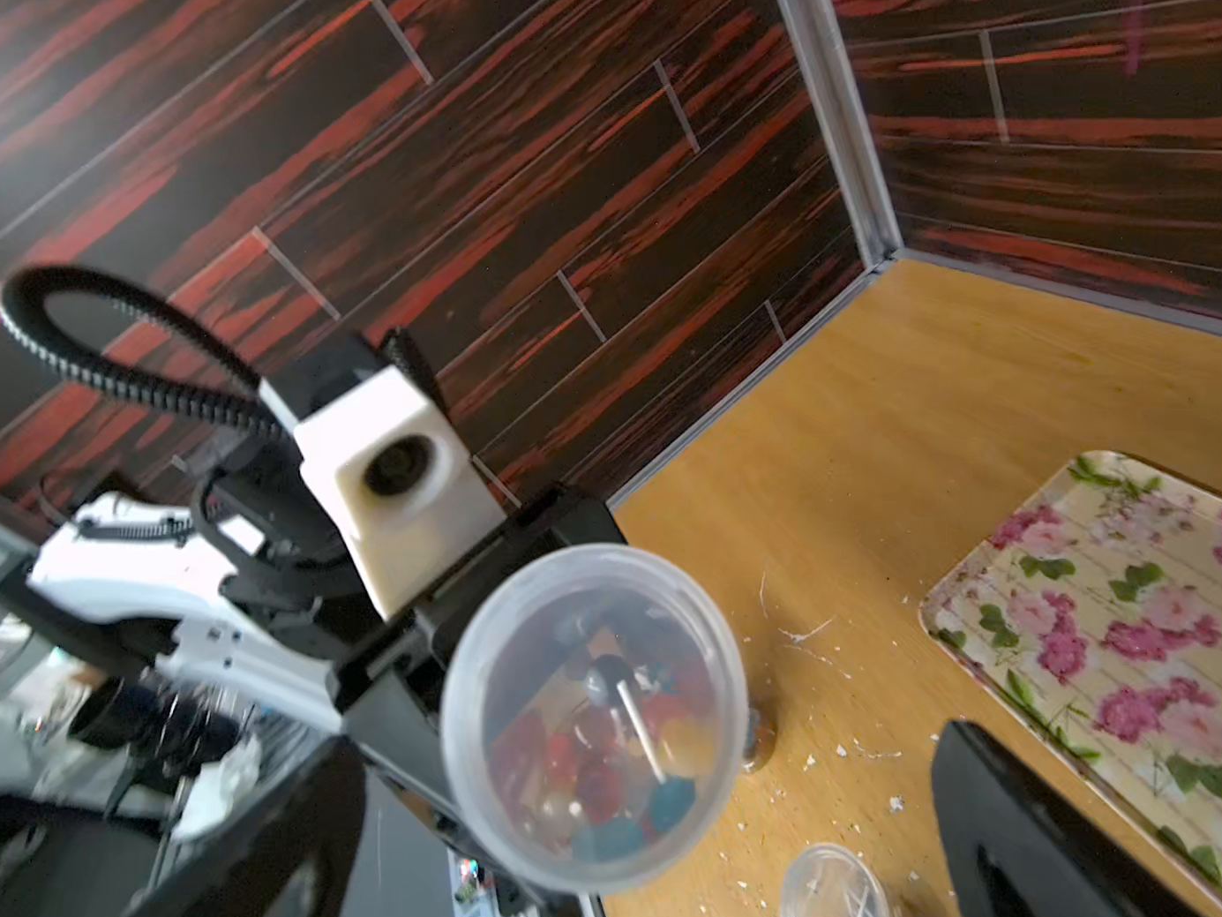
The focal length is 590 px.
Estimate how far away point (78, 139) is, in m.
0.520
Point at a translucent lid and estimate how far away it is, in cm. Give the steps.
Pixel: (836, 908)
Edge pixels: (781, 901), (889, 901)
Size in the image = 889 - 781 = 108 px
Actual size ≈ 5.5 cm
Distance = focal length * actual size / size in the image = 590 * 5.5 / 108 = 30.0 cm
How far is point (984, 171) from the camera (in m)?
0.660
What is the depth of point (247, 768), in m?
0.812
